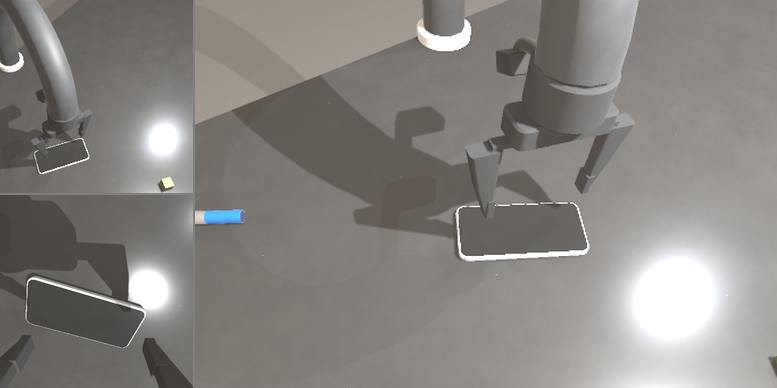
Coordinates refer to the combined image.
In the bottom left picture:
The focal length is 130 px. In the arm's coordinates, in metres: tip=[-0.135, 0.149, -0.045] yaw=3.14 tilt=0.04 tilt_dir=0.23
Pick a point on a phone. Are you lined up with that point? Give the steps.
Phone: pixel (81, 312)
Where the gripper would land: (92, 315)
Error right in the image ≈ -0.013 m
Error up in the image ≈ 0.005 m
Image right, in the arm's axes = (cos(yaw), sin(yaw)) = (cos(3.14), sin(3.14)) = (-1.000, 0.002)
Image up, in the arm's axes = (-sin(yaw), cos(yaw)) = (-0.002, -1.000)
Move = error right × image right + error up × image up = -0.013 × (-1.000, 0.002) + 0.005 × (-0.002, -1.000) = (0.013, -0.005) m
Goal = tip + move = (-0.135, 0.149) + (0.013, -0.005) = (-0.122, 0.144) m
Distance to move = √(0.013² + (-0.005)²) = 0.014 m
Lined up (within 0.02 m)? 0.014 < 0.02, so yes
